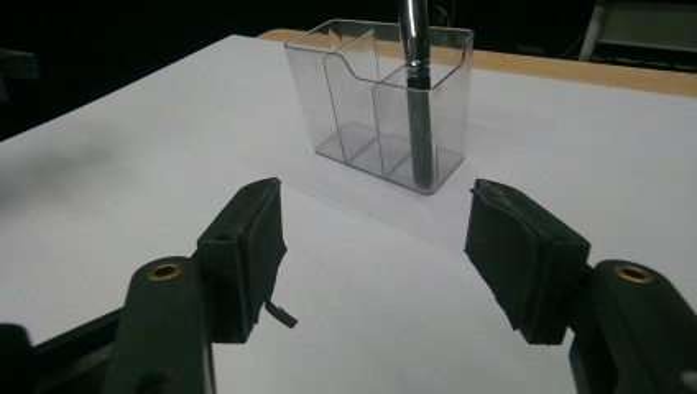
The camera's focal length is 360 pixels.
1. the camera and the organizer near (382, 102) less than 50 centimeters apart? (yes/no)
yes
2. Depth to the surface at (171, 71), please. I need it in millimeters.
562 millimeters
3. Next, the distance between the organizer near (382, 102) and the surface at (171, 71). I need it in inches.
18.3 inches
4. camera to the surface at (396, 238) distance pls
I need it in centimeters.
24.5 centimeters
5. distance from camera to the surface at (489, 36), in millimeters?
1680 millimeters
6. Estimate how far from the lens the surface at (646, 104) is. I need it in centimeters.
31.1 centimeters
